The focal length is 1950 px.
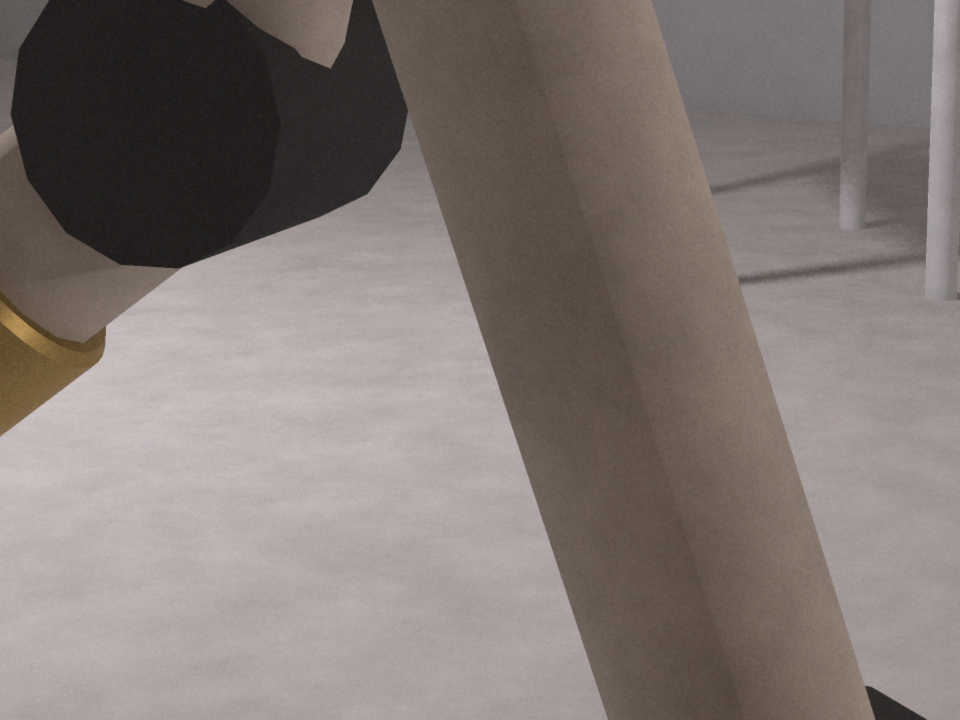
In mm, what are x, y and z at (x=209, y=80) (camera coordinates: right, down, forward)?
(-65, -67, 469)

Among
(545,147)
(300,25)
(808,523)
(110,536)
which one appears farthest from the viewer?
(110,536)

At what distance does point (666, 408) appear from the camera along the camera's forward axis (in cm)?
40.4

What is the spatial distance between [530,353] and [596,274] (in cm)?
2.3

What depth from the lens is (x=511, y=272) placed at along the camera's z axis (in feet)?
1.335

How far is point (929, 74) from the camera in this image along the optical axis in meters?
2.956

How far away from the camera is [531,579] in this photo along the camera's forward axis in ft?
3.452

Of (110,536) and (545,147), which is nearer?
(545,147)

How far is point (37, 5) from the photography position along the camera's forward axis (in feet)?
14.887

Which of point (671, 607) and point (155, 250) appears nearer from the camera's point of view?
point (671, 607)

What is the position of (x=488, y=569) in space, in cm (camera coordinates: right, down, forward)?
(0.5, 11.5, 106.9)

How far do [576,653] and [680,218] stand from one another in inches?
22.38

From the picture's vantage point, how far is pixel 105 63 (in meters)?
0.478

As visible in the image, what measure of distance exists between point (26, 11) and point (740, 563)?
4395mm

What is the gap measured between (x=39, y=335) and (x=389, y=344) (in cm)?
110.3

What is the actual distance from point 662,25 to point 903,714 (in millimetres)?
2905

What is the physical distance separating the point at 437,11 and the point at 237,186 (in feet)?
0.307

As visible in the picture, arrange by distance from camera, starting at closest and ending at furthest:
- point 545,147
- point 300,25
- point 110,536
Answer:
point 545,147 < point 300,25 < point 110,536

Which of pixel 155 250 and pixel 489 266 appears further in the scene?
pixel 155 250

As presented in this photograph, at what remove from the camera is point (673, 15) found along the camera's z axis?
3270 millimetres

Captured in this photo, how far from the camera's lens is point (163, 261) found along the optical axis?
19.07 inches

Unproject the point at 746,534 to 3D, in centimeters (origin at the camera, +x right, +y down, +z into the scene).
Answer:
(5.6, 3.7, 40.9)

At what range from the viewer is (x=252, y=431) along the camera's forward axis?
1.357 metres
